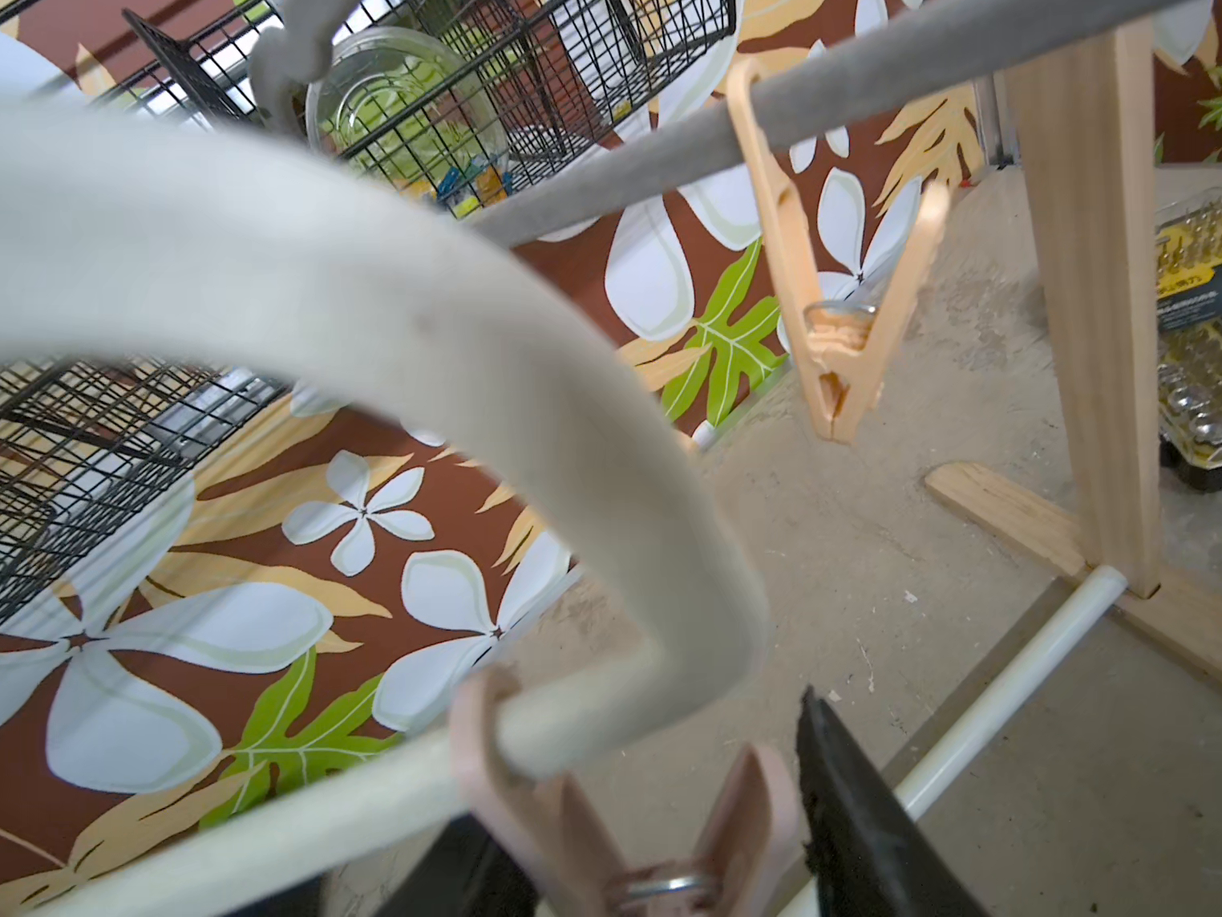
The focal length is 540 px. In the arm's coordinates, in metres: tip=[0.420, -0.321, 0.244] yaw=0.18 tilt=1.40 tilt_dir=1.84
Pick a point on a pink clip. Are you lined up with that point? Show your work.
Pink clip: at (560, 805)
Spot straight below the gripper: below the picture
Offset right in the picture ≈ -0.001 m
Offset up in the picture ≈ -0.020 m (measured parallel to the ground, though from here the point appears above the landing spot)
Picture right, in the arm's axes = (cos(yaw), sin(yaw)) = (cos(0.18), sin(0.18)) = (0.984, 0.179)
Picture up, in the arm's axes = (-sin(yaw), cos(yaw)) = (-0.179, 0.984)
Move = offset right * picture right + offset up * picture up = -0.001 * (0.984, 0.179) + (-0.020) * (-0.179, 0.984) = (0.003, -0.020) m
New position = tip + move = (0.420, -0.321) + (0.003, -0.020) = (0.423, -0.341) m
Distance to move = sqrt(0.003^2 + (-0.020)^2) = 0.02022 m
Lined up (within 0.02 m)? 0.02022 >= 0.02, so no
